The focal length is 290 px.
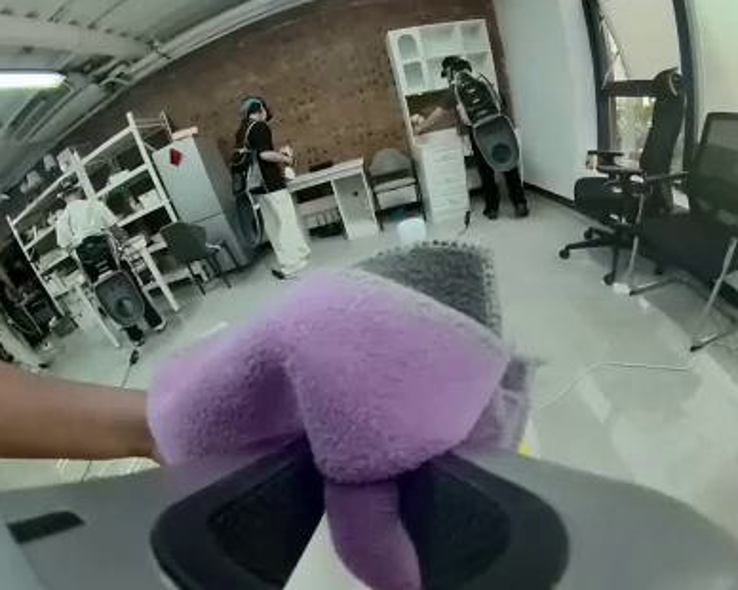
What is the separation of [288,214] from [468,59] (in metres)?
2.466

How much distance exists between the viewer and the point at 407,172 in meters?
3.066

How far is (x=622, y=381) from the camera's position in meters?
0.941

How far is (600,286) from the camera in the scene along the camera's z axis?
142.5 centimetres

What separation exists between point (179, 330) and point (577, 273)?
124.40 inches

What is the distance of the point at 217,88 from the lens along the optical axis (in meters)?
2.612

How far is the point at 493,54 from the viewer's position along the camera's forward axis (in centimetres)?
250.0

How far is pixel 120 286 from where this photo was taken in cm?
193.5

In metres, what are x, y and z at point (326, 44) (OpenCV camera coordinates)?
(-0.444, -2.688, 2.474)

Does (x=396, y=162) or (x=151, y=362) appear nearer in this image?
(x=151, y=362)

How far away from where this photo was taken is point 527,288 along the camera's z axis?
1.600 meters

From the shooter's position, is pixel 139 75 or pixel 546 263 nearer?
pixel 546 263

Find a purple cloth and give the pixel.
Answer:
[341, 375]

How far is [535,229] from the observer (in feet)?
7.210

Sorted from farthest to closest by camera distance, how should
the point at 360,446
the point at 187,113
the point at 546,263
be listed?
the point at 187,113 → the point at 546,263 → the point at 360,446

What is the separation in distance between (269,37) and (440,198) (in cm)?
258.6

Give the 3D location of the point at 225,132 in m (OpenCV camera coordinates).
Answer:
(-1.683, -1.919, 2.887)

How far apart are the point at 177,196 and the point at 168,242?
24.46 inches
